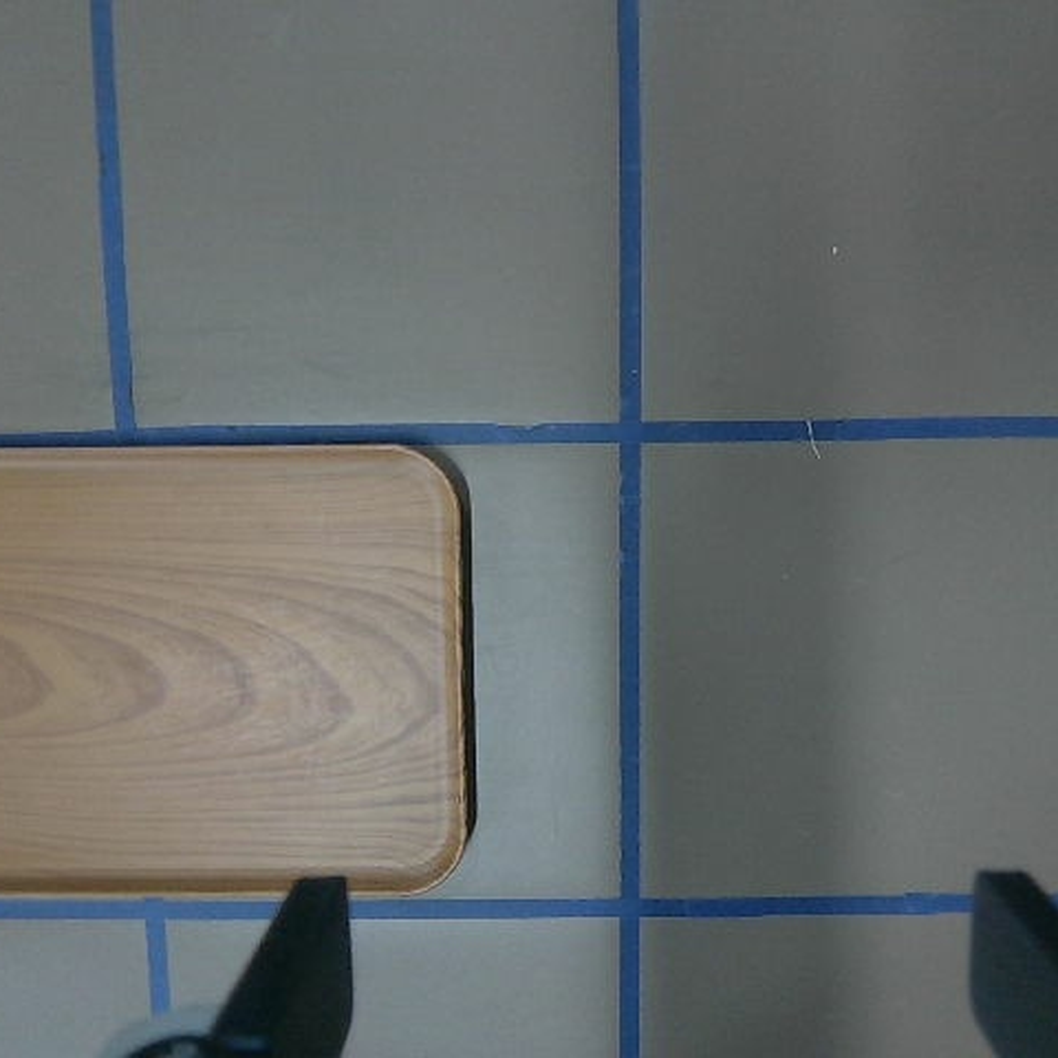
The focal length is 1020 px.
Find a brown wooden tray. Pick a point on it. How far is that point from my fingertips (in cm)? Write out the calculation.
Where the fingertips would meet: pixel (653, 899), depth ≈ 16.0 cm
Brown wooden tray: pixel (164, 671), depth ≈ 50.3 cm
Ahead = object depth − fingertip depth = 50.3 − 16.0 = 34.3 cm
Right of the fingertips ≈ -21.4 cm
Down from the fingertips ≈ 1.1 cm
Total distance = √(ahead² + right² + down²) = √(34.3² + (-21.4)² + 1.1²) = 40.4 cm
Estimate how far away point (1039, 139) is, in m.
0.472
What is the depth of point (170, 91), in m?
0.473
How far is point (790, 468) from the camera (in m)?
0.491
